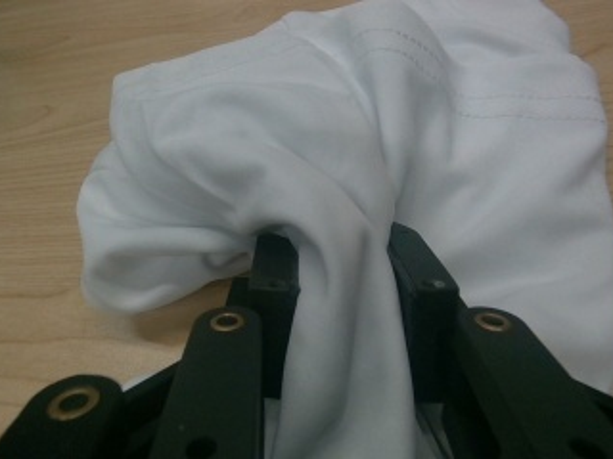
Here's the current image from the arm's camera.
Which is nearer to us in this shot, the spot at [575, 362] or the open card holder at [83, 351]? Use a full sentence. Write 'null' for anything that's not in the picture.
null

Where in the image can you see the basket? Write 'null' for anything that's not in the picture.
null

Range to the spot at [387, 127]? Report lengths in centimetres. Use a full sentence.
From the viewpoint of this photo, the spot at [387, 127] is 10.2 centimetres away.

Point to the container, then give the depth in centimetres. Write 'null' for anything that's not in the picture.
null

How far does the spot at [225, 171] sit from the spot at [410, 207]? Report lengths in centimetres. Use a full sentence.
A string stretched from the spot at [410, 207] to the spot at [225, 171] would measure 4.3 centimetres.

